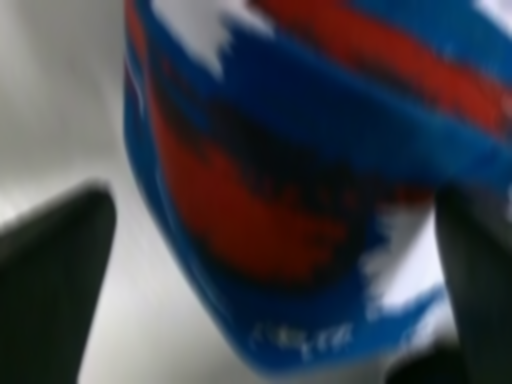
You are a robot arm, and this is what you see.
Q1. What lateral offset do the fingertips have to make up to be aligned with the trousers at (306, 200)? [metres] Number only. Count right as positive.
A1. 0.008

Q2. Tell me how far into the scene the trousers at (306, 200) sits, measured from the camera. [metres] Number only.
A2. 0.125

